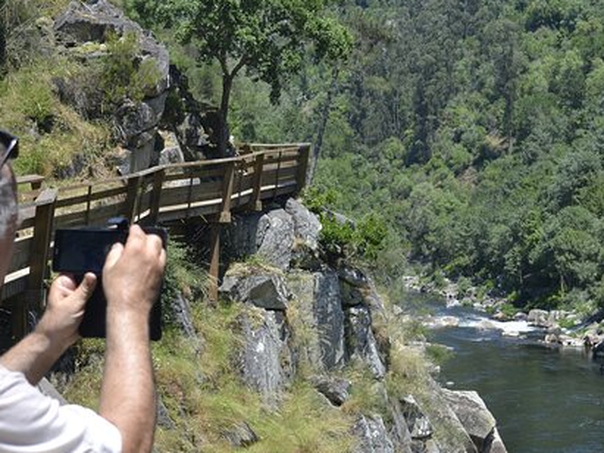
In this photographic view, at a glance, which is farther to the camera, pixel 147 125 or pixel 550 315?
pixel 550 315

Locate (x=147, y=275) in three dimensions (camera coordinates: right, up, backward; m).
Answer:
(-0.34, -0.11, -2.17)

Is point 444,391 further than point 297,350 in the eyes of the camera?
Yes

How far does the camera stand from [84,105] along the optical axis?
57.9 feet

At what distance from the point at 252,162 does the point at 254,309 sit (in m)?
3.29

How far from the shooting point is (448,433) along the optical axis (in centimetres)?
2688

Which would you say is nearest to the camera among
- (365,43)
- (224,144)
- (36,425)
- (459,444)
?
(36,425)

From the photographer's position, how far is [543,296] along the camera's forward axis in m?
71.1

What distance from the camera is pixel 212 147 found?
2339 centimetres

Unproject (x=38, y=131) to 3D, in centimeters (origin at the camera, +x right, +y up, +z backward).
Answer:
(-452, 163, -1682)

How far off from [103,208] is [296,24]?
1423 centimetres

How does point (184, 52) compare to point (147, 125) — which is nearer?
point (147, 125)

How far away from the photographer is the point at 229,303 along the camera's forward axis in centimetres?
1577

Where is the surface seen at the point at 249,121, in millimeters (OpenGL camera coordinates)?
(-3159, 6277, -58339)

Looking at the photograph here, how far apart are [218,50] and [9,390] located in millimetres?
23149

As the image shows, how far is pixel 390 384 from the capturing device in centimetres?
1958

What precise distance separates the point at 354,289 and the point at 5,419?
1750cm

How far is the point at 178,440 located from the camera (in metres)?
10.5

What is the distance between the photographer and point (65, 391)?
32.1 ft

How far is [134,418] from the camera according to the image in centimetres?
196

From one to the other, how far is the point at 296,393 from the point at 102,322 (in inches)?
526

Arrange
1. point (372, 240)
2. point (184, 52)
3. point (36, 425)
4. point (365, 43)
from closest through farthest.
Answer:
point (36, 425), point (372, 240), point (184, 52), point (365, 43)

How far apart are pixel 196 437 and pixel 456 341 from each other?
141ft
